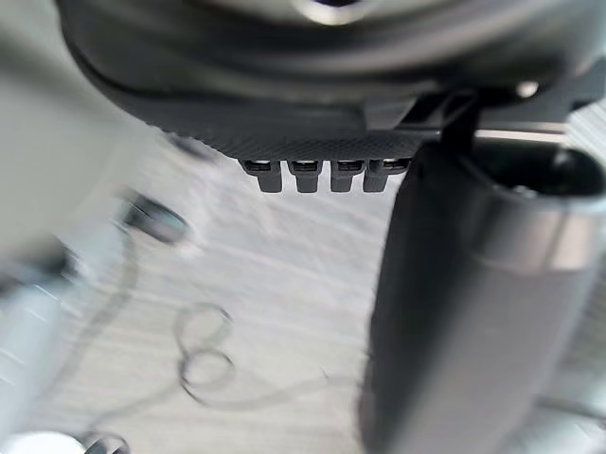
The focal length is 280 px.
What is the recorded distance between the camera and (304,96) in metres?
0.047

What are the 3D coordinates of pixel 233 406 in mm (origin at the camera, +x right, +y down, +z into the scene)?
(-260, 518, 868)

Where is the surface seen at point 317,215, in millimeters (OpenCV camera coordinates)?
(2, -63, 717)

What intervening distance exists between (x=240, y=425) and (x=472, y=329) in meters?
1.072

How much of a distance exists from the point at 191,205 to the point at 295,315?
41.1 centimetres

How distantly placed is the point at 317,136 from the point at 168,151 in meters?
0.610

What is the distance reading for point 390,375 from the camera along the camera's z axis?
6.7 centimetres

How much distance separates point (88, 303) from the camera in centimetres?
62.4

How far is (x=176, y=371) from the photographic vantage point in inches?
29.94

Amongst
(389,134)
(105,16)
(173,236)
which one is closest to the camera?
(105,16)

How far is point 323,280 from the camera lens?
79.2 cm

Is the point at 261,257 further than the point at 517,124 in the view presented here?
Yes

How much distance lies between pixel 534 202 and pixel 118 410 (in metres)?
1.029

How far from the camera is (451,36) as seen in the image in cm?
3.8

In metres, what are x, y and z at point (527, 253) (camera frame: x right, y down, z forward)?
(0.034, 0.002, 0.045)

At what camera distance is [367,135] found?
61mm

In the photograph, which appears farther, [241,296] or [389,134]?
[241,296]

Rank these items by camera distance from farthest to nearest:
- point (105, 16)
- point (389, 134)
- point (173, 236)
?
1. point (173, 236)
2. point (389, 134)
3. point (105, 16)

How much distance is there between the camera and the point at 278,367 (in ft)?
2.826

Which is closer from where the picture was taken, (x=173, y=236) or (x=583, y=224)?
(x=583, y=224)

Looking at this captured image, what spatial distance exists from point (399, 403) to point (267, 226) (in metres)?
0.643

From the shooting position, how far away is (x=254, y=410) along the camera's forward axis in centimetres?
89.9

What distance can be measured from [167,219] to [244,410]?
65.4 centimetres
